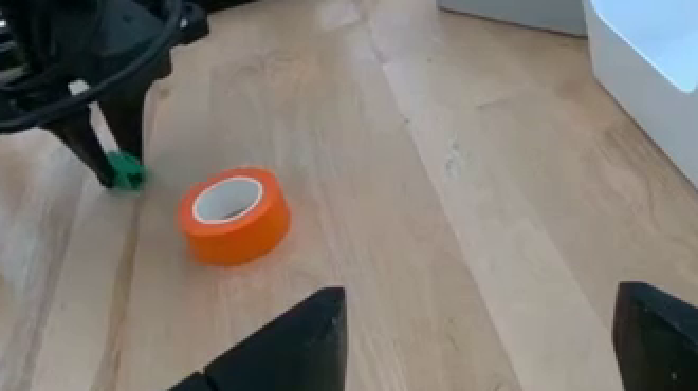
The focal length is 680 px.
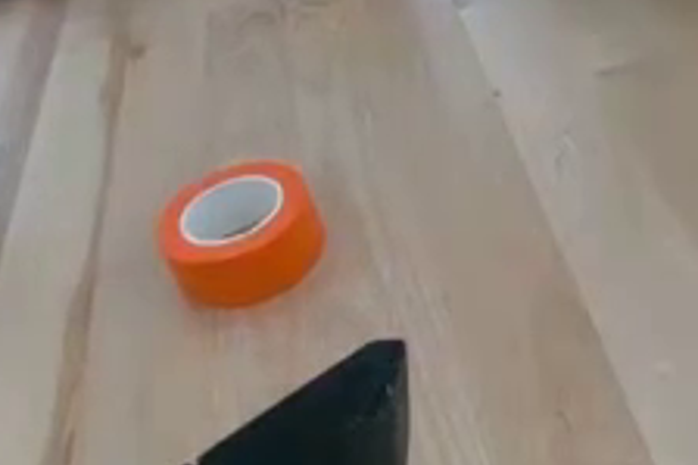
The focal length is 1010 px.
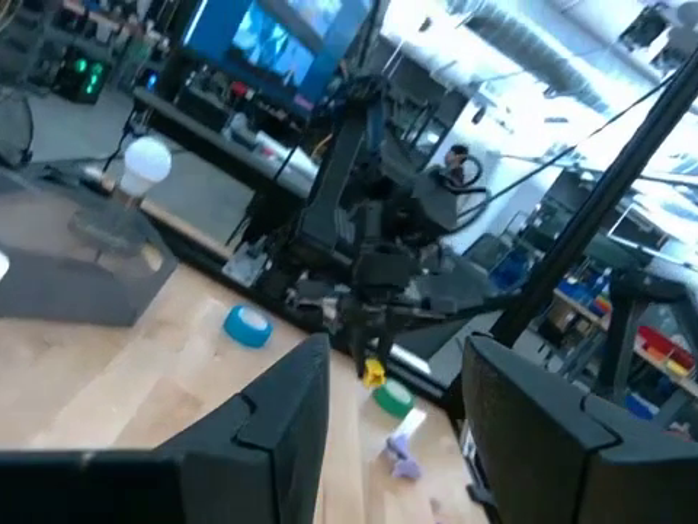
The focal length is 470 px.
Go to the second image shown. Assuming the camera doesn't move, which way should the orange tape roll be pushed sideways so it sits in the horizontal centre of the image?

right

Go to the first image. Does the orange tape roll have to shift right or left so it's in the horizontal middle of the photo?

right

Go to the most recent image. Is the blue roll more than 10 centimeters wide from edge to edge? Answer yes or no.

no

